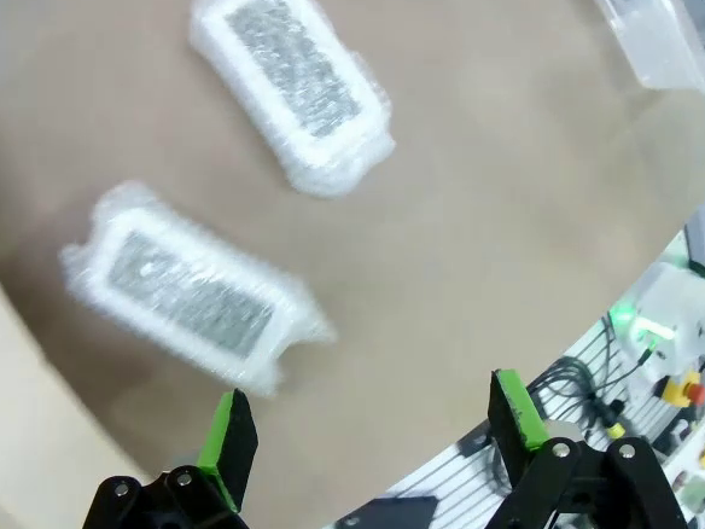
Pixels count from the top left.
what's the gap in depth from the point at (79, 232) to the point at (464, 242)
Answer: Approximately 135 mm
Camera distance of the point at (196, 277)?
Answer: Approximately 283 mm
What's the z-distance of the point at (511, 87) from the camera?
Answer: Approximately 411 mm
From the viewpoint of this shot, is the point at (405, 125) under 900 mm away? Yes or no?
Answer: Yes
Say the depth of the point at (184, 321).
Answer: Approximately 281 mm
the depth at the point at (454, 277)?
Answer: Approximately 428 mm
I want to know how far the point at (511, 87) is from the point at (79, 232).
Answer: Approximately 426 mm
